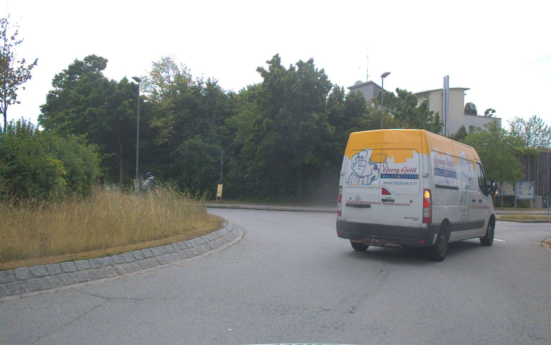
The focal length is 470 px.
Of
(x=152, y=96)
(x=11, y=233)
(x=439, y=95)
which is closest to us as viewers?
(x=11, y=233)

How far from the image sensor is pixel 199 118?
39.9 meters

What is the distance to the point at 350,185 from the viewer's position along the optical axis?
933 cm

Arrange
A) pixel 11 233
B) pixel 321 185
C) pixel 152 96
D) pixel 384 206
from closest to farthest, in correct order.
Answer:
pixel 11 233 < pixel 384 206 < pixel 321 185 < pixel 152 96

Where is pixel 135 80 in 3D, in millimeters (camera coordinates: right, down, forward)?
(-9905, -6200, 33255)

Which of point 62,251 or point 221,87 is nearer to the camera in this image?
point 62,251

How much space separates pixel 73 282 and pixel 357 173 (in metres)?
5.41

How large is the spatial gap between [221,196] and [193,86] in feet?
39.2

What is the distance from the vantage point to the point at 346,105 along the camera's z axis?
32.7m

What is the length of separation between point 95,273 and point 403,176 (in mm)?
5479

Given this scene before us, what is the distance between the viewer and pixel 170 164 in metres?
35.9

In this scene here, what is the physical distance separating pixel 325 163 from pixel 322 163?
1.18 ft

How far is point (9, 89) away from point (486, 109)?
182 feet

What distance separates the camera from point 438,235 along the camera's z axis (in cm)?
916

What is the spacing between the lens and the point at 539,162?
4644 cm

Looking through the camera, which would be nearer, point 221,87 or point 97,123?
point 97,123

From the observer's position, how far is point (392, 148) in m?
8.88

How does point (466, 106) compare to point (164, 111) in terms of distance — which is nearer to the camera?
point (164, 111)

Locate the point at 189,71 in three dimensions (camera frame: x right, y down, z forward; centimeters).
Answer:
(-739, -825, 4030)

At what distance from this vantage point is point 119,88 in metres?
36.1

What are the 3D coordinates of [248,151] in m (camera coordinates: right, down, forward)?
(-1.79, -1.31, 31.39)

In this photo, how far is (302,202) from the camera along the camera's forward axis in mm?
31483

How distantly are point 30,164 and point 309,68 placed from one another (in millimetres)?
21485
